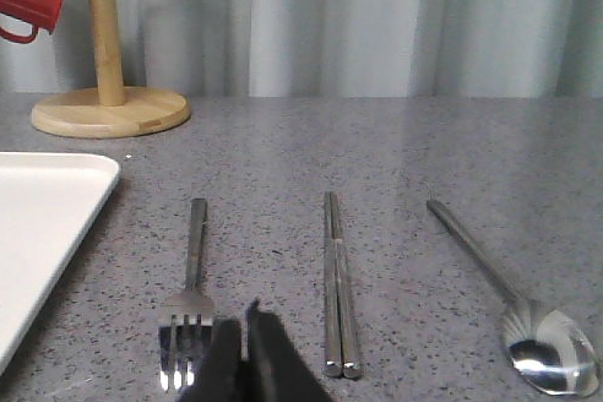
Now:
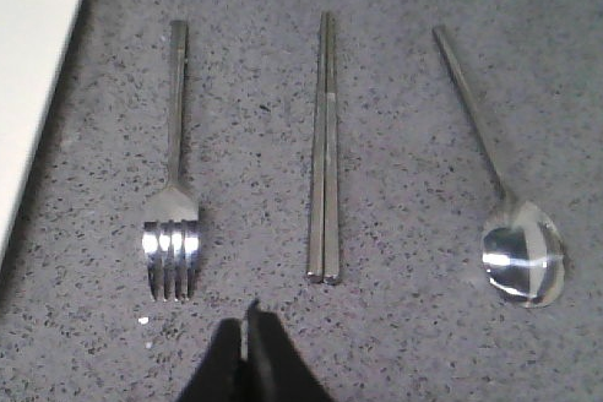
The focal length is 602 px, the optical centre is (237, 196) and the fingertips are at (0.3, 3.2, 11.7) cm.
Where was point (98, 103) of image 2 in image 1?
[123, 250]
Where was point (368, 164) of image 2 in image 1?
[379, 289]
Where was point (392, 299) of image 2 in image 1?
[419, 392]
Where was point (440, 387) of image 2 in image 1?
out of view
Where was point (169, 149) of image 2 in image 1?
[187, 276]
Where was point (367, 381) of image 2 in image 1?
out of view
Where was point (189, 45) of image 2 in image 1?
[207, 214]
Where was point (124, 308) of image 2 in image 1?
[133, 398]
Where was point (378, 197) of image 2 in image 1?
[392, 313]
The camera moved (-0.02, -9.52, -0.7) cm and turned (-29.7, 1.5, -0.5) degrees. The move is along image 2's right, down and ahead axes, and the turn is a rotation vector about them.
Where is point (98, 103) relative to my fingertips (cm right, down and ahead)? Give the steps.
In image 1: (123, 250)
Lens distortion: small
With the camera's turn undone = (123, 250) rotated by (29.7, -1.5, 0.5) degrees = (95, -81)
Parallax in y = -81 − 103 = -184 px
Pixels from centre = -81 − 196 = -277 px
Depth = (focal length × move down − pixels from centre × move ahead) / parallax = (602 × (-9.52) − (-277) × (-0.7)) / (-184) = (-5731.04 − 193.9) / (-184) = -5924.94 / (-184) = 32.2 cm
Right of the camera = (x − centre x) × depth / focal length = (98 − 237) × 32.2 / 602 = -7.4 cm
Down from the camera = (y − centre y) × depth / focal length = (103 − 196) × 32.2 / 602 = -5.0 cm
Offset = (right, down, depth) − fingertips = (-7.4, -5.0, 32.2) − (0.3, 3.2, 11.7) = (-7.7, -8.2, 20.5) cm
Would the fingertips close on that exact spot? no
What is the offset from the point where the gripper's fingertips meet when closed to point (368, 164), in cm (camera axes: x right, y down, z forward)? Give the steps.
In image 1: (379, 289)
Lens distortion: small
With the camera's turn undone = (379, 289) rotated by (29.7, -1.5, 0.5) degrees = (370, -32)
Parallax in y = -32 − 164 = -196 px
Pixels from centre = -32 − 196 = -228 px
Depth = (focal length × move down − pixels from centre × move ahead) / parallax = (602 × (-9.52) − (-228) × (-0.7)) / (-196) = (-5731.04 − 159.6) / (-196) = -5890.64 / (-196) = 30.1 cm
Right of the camera = (x − centre x) × depth / focal length = (368 − 237) × 30.1 / 602 = 6.6 cm
Down from the camera = (y − centre y) × depth / focal length = (164 − 196) × 30.1 / 602 = -1.6 cm
Offset = (right, down, depth) − fingertips = (6.6, -1.6, 30.1) − (0.3, 3.2, 11.7) = (6.3, -4.8, 18.4) cm
Would the fingertips close on that exact spot? no
